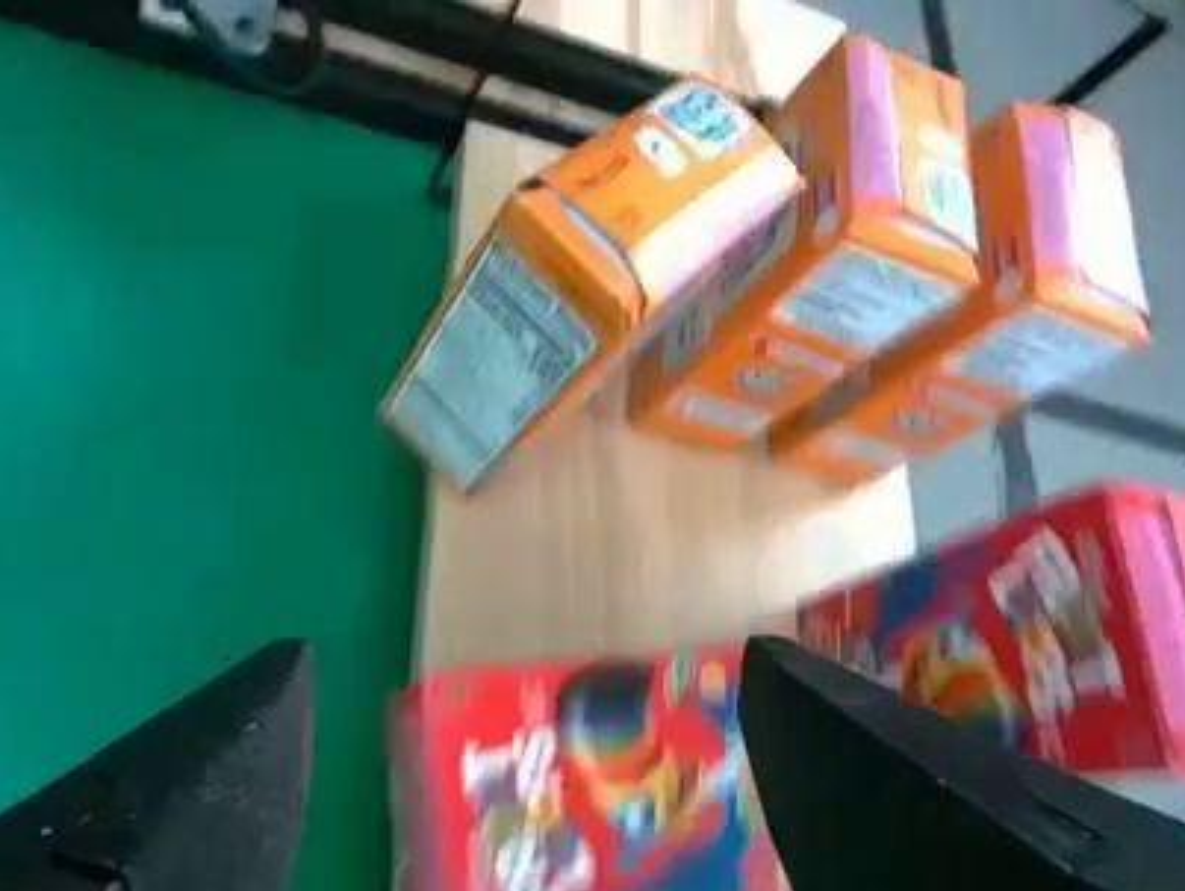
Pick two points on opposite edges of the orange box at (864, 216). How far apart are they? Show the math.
Physical size ≈ 12.7 cm
Endpoints: (735, 446), (946, 73)
Size in the image = √((946 - 735)² + (446 - 73)²) = 429 px
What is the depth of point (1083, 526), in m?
0.242
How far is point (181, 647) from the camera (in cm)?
31.3
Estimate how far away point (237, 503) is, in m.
0.336
